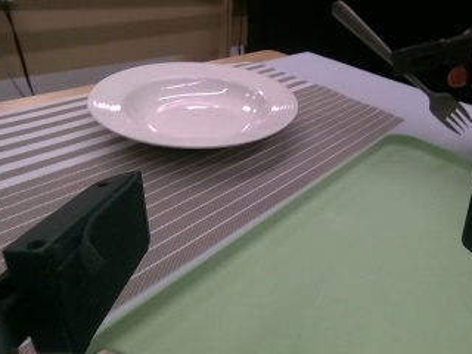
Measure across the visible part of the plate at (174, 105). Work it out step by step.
Physical size ≈ 20.5 cm
Edges: (87, 105), (297, 105)
Size in the image = 297 - 87 = 210 px
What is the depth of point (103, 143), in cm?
31.1
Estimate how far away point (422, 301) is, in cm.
20.2
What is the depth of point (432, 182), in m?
0.311
